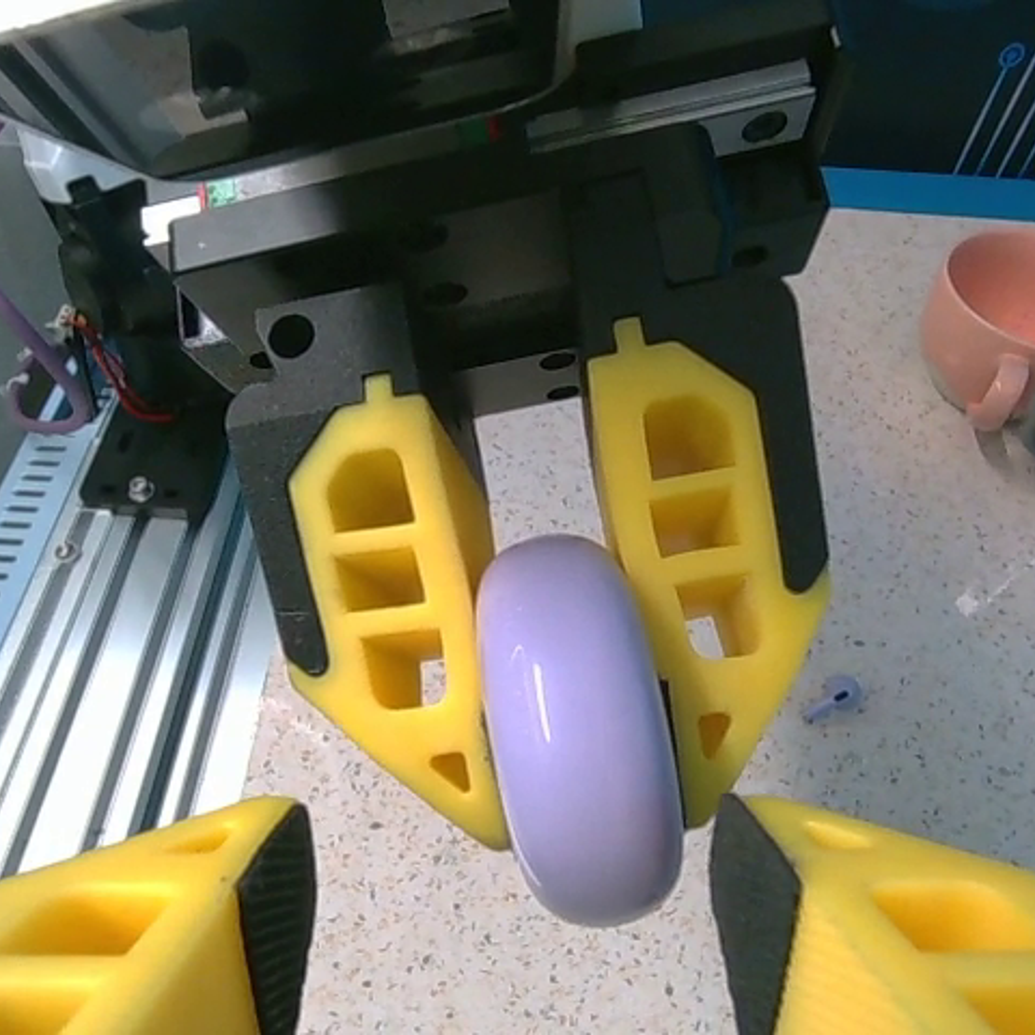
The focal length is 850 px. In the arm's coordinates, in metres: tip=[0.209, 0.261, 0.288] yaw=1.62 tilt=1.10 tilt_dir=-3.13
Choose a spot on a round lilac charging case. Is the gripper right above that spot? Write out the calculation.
Round lilac charging case: pixel (581, 736)
Going straight down, the gripper lands at: (513, 839)
Error right in the picture: about 0.006 m
Error up in the picture: about 0.007 m
Picture right, in the arm's axes = (cos(yaw), sin(yaw)) = (cos(1.62), sin(1.62)) = (-0.049, 0.999)
Picture up, in the arm's axes = (-sin(yaw), cos(yaw)) = (-0.999, -0.049)
Move = error right * picture right + error up * picture up = 0.006 * (-0.049, 0.999) + 0.007 * (-0.999, -0.049) = (-0.007, 0.006) m
Target = tip + move = (0.209, 0.261) + (-0.007, 0.006) = (0.202, 0.267) m
Distance to move = sqrt((-0.007)^2 + 0.006^2) = 0.009 m
Lined up (within 0.02 m)? 0.009 < 0.02, so yes
